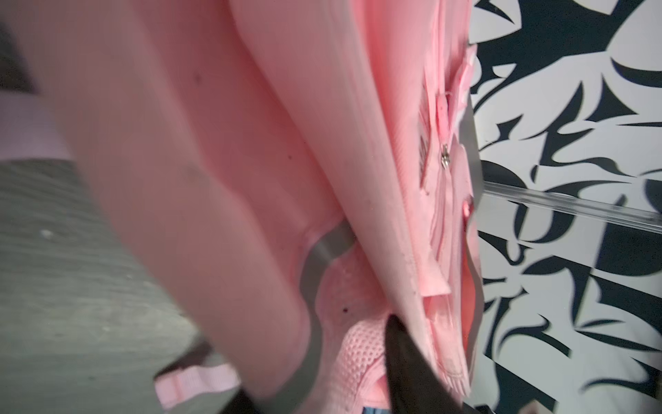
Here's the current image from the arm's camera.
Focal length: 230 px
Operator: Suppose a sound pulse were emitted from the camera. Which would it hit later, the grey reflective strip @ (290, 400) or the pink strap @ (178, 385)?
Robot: the pink strap
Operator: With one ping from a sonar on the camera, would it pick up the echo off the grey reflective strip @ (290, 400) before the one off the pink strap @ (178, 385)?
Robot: yes
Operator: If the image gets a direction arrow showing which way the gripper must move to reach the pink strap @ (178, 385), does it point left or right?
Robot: left
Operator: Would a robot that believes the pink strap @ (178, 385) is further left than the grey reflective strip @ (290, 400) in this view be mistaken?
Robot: no
